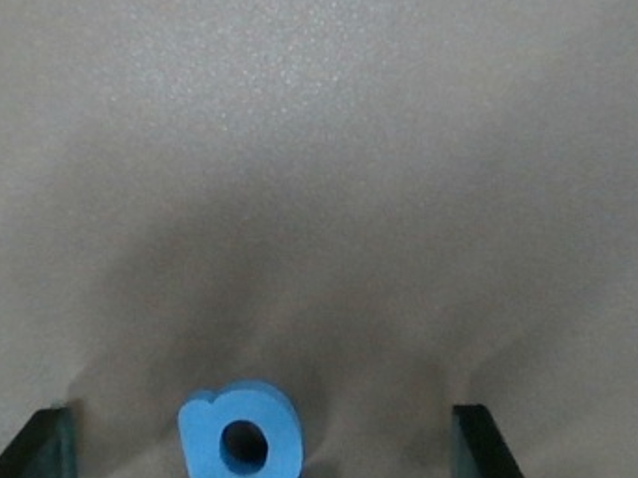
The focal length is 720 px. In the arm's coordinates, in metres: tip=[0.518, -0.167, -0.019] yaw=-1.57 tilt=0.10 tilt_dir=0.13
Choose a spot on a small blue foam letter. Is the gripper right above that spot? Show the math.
Small blue foam letter: at (244, 465)
Going straight down, the gripper lands at: (263, 424)
Gap right in the image ≈ -0.003 m
Gap up in the image ≈ -0.003 m
Image right, in the arm's axes = (cos(yaw), sin(yaw)) = (cos(-1.57), sin(-1.57)) = (0.001, -1.000)
Image up, in the arm's axes = (-sin(yaw), cos(yaw)) = (1.000, 0.001)
Move = gap right * image right + gap up * image up = -0.003 * (0.001, -1.000) + (-0.003) * (1.000, 0.001) = (-0.003, 0.003) m
New position = tip + move = (0.518, -0.167) + (-0.003, 0.003) = (0.515, -0.164) m
Length of the move = sqrt((-0.003)^2 + 0.003^2) = 0.004 m
Lined up (within 0.02 m)? 0.004 < 0.02, so yes
